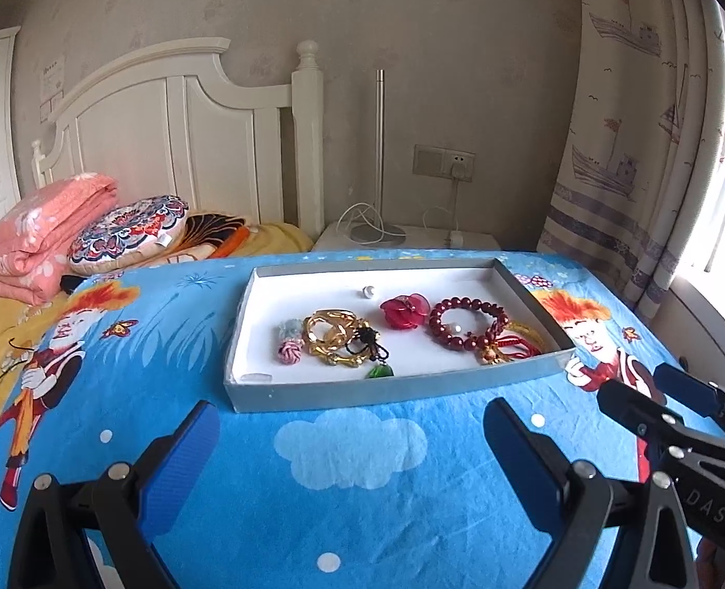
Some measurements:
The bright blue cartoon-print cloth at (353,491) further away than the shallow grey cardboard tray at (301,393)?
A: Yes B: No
B

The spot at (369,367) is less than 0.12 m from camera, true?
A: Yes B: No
B

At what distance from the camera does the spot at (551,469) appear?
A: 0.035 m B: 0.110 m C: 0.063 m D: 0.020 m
C

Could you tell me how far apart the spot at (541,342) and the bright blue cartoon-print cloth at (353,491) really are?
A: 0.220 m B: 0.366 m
A

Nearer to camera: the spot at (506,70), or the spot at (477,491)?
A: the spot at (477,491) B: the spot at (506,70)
A

